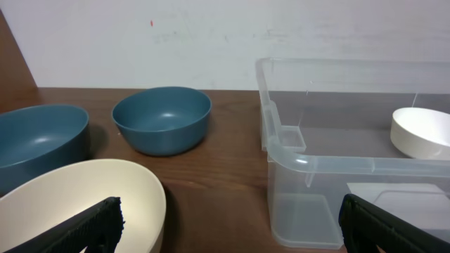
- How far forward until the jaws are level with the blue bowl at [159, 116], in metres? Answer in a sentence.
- The approach depth from the fingertips to the blue bowl at [159, 116] is about 0.358 m.
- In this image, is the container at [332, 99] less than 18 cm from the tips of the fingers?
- No.
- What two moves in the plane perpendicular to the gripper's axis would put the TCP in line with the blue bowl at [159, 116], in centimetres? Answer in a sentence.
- The in-plane displacement from the gripper axis to the blue bowl at [159, 116] amounts to 13.6 cm left and 11.4 cm down.
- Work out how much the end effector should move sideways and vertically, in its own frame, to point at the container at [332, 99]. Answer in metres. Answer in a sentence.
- The in-plane displacement from the gripper axis to the container at [332, 99] amounts to 0.189 m right and 0.063 m down.
